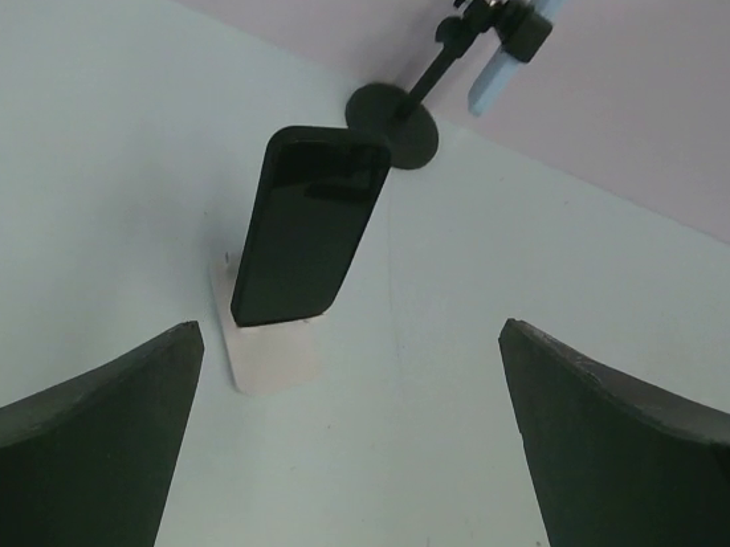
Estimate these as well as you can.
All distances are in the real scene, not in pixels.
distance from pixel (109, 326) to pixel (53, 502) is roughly 29.9 cm
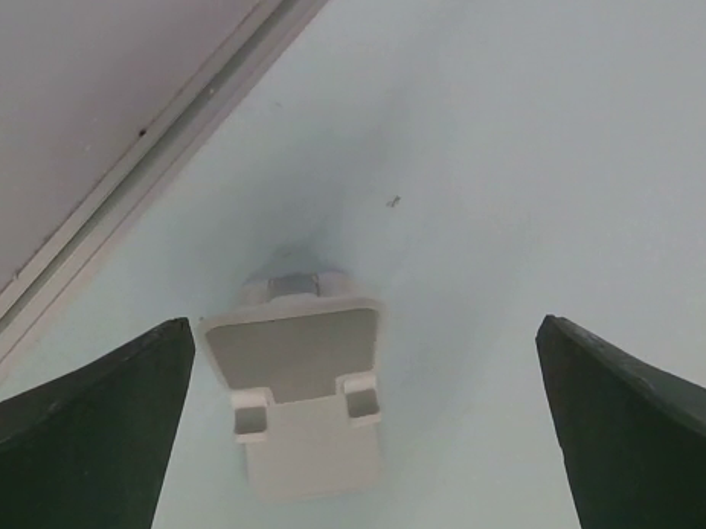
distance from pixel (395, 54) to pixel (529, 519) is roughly 26.7 cm
